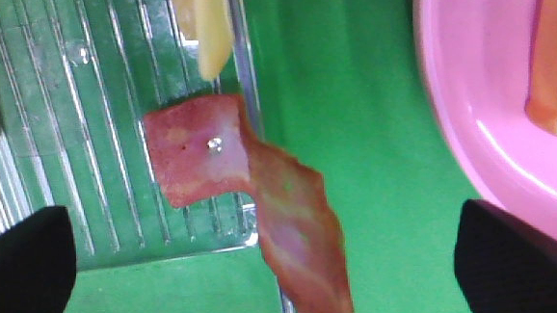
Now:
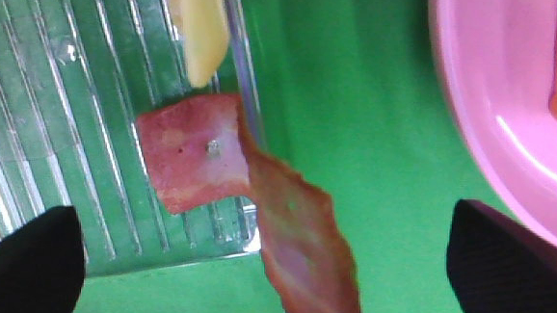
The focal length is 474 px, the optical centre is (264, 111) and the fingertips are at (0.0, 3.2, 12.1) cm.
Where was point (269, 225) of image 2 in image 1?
[266, 209]
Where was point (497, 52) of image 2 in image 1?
[477, 60]
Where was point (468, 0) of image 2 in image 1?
[450, 11]
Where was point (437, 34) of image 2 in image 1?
[421, 41]
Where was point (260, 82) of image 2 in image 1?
[260, 83]
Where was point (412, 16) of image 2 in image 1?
[400, 25]
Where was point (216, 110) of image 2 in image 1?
[218, 109]
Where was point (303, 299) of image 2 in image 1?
[296, 274]
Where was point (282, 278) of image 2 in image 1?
[278, 257]
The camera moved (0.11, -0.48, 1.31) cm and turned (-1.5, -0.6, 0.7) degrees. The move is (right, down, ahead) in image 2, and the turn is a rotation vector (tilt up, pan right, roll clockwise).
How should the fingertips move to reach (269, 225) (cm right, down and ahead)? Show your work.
Same point in image 1: (266, 209)
Lens distortion: small
With the camera's turn undone = (266, 209) rotated by (1.5, 0.6, -0.7) degrees = (272, 196)
Shift in y = 196 - 225 = -29 px
Pixels from centre = 196 - 111 = 85 px
Depth = (focal length × move down - pixels from centre × move ahead) / shift = (474 × (-0.48) - 85 × 1.31) / (-29) = (-227.52 - 111.35) / (-29) = -338.87 / (-29) = 11.7 cm
Right of the camera = (x - centre x) × depth / focal length = (269 - 264) × 11.7 / 474 = 0.1 cm
Down from the camera = (y - centre y) × depth / focal length = (225 - 111) × 11.7 / 474 = 2.8 cm
Offset = (right, down, depth) - fingertips = (0.1, 2.8, 11.7) - (0.0, 3.2, 12.1) = (0.1, -0.4, -0.4) cm
Between the fingers? yes
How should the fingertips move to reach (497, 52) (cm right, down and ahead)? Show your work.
Same point in image 1: (477, 60)
Lens distortion: small
With the camera's turn undone = (477, 60) rotated by (1.5, 0.6, -0.7) degrees = (483, 44)
Shift in x = 483 - 497 = -14 px
Pixels from centre = 483 - 264 = 219 px
Depth = (focal length × move right - pixels from centre × move ahead) / shift = (474 × 0.11 - 219 × 1.31) / (-14) = (52.14 - 286.89) / (-14) = -234.75 / (-14) = 16.8 cm
Right of the camera = (x - centre x) × depth / focal length = (497 - 264) × 16.8 / 474 = 8.3 cm
Down from the camera = (y - centre y) × depth / focal length = (52 - 111) × 16.8 / 474 = -2.1 cm
Offset = (right, down, depth) - fingertips = (8.3, -2.1, 16.8) - (0.0, 3.2, 12.1) = (8.3, -5.3, 4.7) cm
Between the fingers? no
